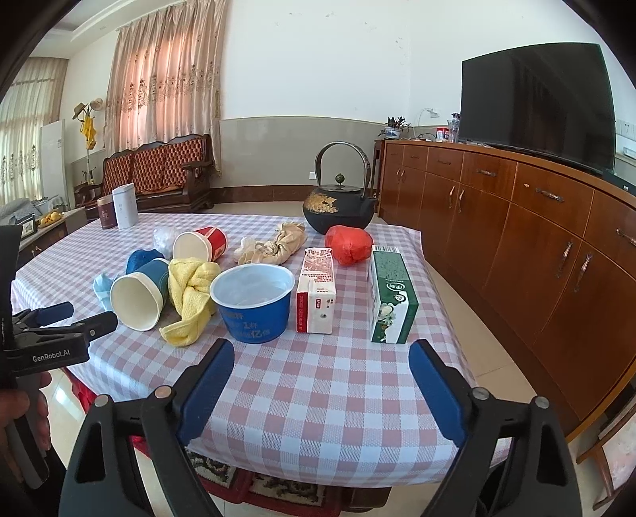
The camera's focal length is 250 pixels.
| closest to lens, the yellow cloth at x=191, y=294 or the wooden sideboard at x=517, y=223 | the yellow cloth |
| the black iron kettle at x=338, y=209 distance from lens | 43.7 cm |
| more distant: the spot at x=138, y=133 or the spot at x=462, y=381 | the spot at x=138, y=133 |
